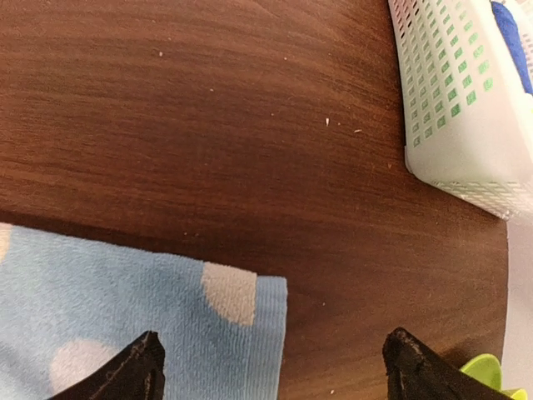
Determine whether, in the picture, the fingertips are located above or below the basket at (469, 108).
The fingertips appear below the basket at (469, 108) in the picture.
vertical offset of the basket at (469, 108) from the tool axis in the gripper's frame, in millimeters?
The gripper should go 83 millimeters up.
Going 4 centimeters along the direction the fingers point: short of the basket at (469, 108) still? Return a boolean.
True
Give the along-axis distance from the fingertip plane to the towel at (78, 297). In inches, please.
0.4 inches forward.
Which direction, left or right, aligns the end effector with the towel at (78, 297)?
Left, that's it.
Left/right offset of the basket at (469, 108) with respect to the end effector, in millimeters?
Looks like 99 millimeters to the right.
